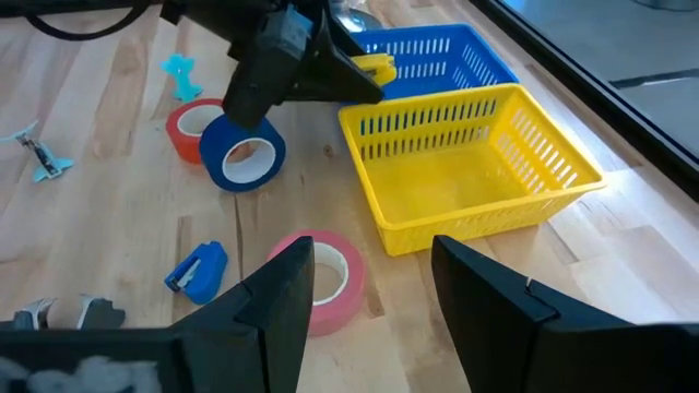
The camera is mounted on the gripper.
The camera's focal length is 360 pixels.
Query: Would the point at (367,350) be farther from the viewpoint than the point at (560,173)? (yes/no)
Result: No
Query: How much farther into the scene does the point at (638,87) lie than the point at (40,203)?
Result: 1.663 m behind.
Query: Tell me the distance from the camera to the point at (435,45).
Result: Looks like 0.368 m.
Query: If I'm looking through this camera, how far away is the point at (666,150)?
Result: Its depth is about 0.302 m.
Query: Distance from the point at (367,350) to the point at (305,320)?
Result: Around 0.137 m.
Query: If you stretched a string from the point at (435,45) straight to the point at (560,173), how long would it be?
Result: Around 0.190 m.
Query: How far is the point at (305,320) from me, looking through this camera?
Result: I'd estimate 0.091 m.
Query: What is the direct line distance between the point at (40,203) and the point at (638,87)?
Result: 2.557 m or so.
